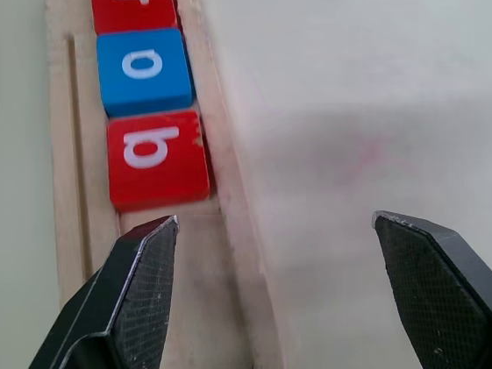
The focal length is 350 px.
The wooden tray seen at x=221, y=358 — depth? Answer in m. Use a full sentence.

The camera is separated from the wooden tray seen at x=221, y=358 by 0.10 meters.

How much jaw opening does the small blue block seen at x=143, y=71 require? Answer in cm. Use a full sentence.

The width across the small blue block seen at x=143, y=71 works out to 3 centimeters.

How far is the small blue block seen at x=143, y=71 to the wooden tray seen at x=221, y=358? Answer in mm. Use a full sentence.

Measured point to point, the small blue block seen at x=143, y=71 and the wooden tray seen at x=221, y=358 are 99 millimeters apart.

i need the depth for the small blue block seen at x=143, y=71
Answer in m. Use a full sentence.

The range from the camera to the small blue block seen at x=143, y=71 is 0.12 meters.

